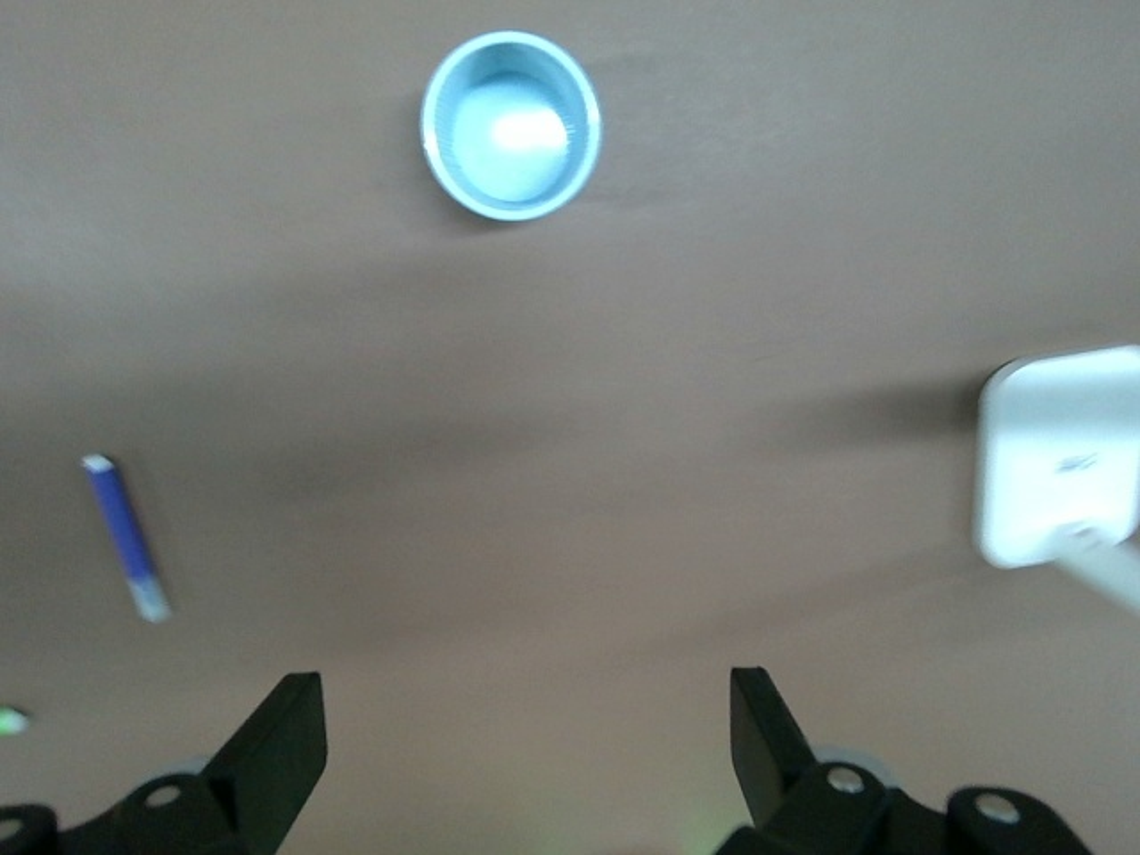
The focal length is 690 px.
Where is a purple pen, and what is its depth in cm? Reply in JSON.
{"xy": [122, 531], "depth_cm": 50.1}
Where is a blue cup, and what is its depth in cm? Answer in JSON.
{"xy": [513, 125], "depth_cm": 43.1}
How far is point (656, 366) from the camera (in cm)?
49.4
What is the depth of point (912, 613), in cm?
57.7
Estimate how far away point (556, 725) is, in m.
0.59
